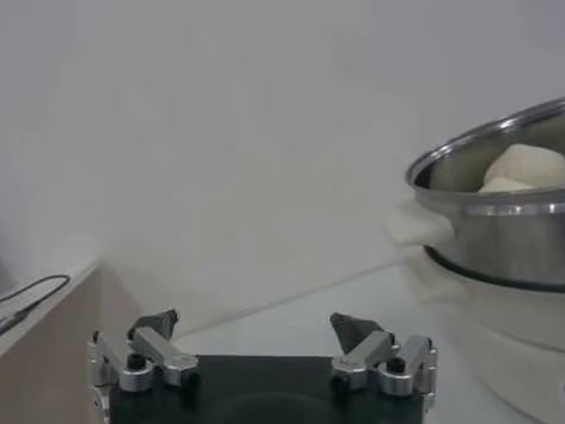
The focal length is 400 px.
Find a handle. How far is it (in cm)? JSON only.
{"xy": [418, 226], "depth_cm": 33.2}
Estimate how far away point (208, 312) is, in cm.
73.9
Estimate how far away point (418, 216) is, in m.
0.346
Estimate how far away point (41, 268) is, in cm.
73.6
